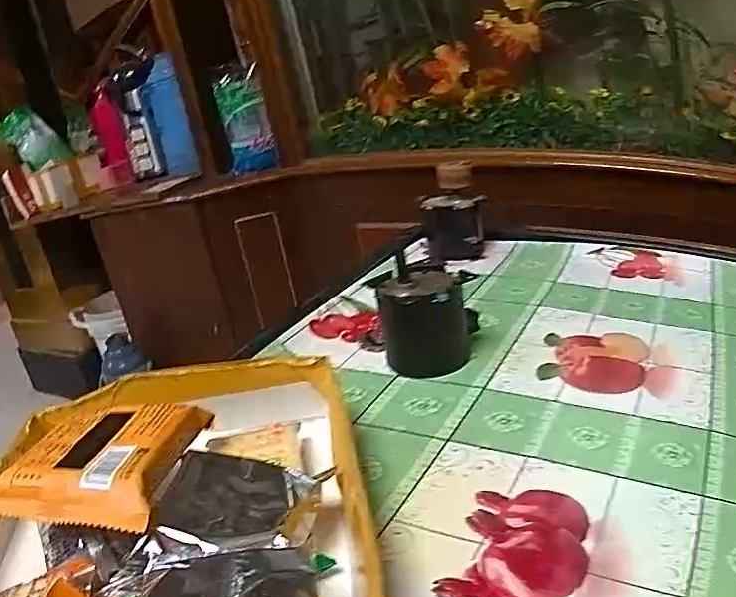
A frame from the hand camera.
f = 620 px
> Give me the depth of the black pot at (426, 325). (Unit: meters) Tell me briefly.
Approximately 0.385 m.
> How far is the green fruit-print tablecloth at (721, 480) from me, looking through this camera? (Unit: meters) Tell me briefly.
About 0.271 m.
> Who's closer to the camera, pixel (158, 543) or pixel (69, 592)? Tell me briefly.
Pixel (69, 592) is the nearer one.
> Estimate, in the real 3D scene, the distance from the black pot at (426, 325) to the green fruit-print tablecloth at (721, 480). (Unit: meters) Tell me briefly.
The distance is about 0.198 m.
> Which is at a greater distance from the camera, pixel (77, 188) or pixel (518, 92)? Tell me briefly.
Farther: pixel (77, 188)
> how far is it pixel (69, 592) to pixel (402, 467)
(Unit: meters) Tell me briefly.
Close to 0.183 m.
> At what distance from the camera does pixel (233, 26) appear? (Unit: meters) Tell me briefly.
I'd estimate 1.557 m.
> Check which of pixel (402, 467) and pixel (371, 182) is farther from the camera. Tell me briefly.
It would be pixel (371, 182).
